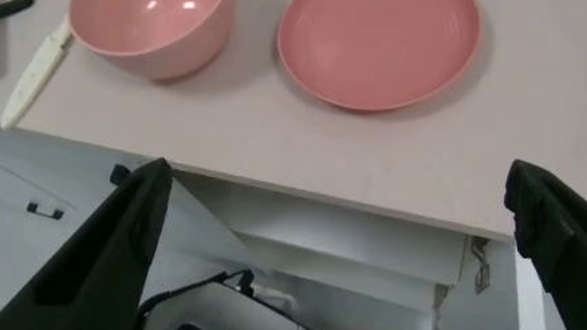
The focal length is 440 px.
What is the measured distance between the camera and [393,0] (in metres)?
0.401

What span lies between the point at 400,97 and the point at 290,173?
11.0 cm

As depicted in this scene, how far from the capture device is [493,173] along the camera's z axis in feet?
1.028

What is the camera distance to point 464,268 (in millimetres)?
551

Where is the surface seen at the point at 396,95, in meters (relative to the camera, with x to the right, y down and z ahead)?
(0.085, -0.057, 0.361)

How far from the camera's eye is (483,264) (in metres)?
0.397

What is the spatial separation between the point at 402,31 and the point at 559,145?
0.535ft

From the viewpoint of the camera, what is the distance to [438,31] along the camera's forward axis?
0.375m

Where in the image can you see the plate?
(378, 30)

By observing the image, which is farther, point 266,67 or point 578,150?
point 266,67

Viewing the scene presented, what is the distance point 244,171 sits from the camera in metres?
0.359

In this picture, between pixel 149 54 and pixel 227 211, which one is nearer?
pixel 149 54

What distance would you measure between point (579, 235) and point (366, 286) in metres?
0.871

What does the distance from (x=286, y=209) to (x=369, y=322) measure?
443 mm

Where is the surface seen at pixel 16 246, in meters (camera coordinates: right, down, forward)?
(-0.827, 0.243, 1.326)

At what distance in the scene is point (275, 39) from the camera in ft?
1.359

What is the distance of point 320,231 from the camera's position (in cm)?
69.8

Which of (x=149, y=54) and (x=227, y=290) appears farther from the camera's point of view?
(x=227, y=290)
